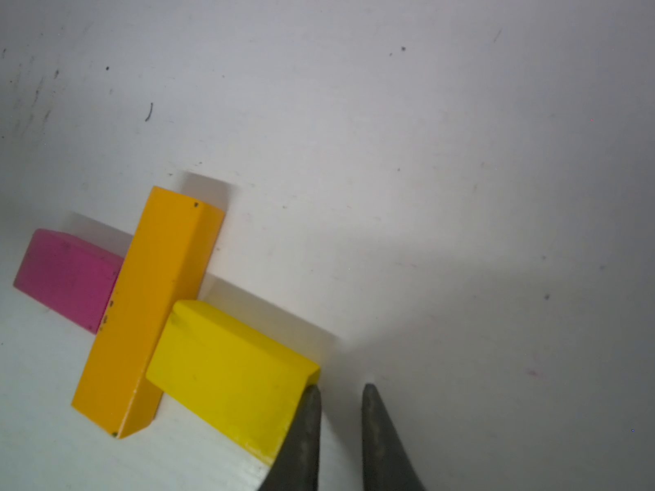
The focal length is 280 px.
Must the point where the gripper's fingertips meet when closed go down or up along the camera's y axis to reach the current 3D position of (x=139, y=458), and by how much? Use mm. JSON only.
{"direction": "down", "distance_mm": 32}

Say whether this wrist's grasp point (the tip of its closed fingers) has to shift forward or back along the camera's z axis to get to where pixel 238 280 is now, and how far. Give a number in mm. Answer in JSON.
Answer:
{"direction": "forward", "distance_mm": 21}

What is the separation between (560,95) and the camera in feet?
0.31

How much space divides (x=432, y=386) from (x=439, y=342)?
14 mm

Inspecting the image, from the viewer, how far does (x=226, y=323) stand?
0.11m

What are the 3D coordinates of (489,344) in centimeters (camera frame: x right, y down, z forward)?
(5.4, 3.0, 9.0)

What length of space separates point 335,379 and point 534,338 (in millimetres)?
68

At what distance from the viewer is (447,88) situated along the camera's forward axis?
0.10 m

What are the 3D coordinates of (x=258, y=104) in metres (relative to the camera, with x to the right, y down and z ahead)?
(-0.031, -0.060, 0.126)

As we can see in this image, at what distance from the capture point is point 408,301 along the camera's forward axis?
98 mm

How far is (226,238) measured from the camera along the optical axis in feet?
0.40

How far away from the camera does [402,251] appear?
10.0cm

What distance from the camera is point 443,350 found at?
93 millimetres

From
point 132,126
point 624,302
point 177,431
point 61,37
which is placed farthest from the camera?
point 61,37

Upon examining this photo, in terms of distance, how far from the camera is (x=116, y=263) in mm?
125

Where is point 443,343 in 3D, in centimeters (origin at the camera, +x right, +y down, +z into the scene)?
(4.0, 3.1, 9.3)

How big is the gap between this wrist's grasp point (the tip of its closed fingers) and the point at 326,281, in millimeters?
39

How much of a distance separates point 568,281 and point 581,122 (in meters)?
0.05

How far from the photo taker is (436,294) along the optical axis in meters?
0.10

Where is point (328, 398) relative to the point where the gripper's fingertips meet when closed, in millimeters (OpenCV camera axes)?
(-3, 2, 6)

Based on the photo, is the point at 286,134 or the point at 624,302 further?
the point at 286,134

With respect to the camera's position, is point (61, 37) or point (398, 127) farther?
point (61, 37)

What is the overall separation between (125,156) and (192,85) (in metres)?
0.05

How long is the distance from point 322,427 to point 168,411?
6.6 centimetres

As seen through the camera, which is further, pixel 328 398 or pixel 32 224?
pixel 32 224

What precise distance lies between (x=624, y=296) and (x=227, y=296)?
0.14 m

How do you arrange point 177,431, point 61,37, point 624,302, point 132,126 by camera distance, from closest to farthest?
point 624,302, point 177,431, point 132,126, point 61,37
